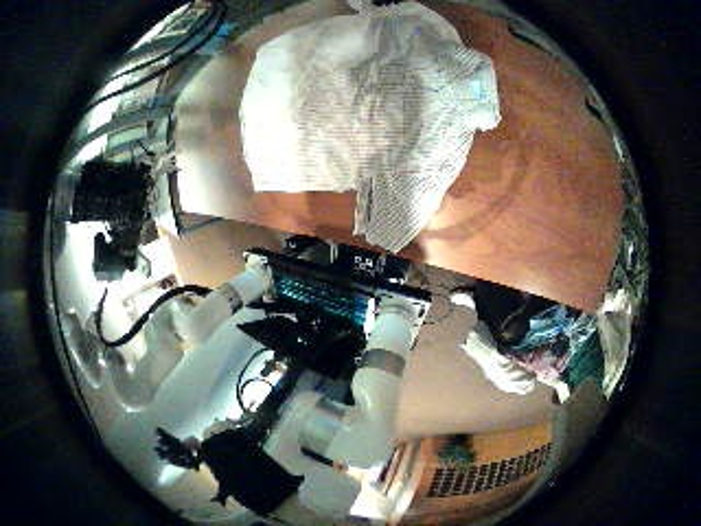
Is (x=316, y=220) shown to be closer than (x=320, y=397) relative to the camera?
No

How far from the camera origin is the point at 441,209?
0.212 m

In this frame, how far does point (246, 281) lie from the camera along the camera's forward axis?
0.461m

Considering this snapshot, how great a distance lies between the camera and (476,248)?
210 mm

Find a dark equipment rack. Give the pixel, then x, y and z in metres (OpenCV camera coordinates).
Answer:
(329, 275), at (-0.040, 0.042, 0.425)

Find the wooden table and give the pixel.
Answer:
[548, 187]

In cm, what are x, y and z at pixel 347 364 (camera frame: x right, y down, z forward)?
(0.6, 29.0, 40.4)

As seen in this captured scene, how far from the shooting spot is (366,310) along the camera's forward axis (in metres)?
0.416

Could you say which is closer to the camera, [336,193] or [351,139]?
[351,139]

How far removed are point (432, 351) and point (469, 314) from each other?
1.752 ft

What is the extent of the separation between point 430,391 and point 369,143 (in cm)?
245.8

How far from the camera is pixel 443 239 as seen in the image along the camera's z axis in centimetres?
22.8

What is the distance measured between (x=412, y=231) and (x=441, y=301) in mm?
1064

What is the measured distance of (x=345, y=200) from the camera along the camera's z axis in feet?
0.875

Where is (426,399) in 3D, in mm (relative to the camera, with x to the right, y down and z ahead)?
(1101, 1919, 1652)

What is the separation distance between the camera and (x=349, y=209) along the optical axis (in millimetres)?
270

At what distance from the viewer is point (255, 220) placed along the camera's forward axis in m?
0.375

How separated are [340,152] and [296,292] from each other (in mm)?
416

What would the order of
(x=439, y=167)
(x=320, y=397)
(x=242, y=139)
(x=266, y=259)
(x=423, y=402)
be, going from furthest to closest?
(x=423, y=402) → (x=266, y=259) → (x=242, y=139) → (x=320, y=397) → (x=439, y=167)
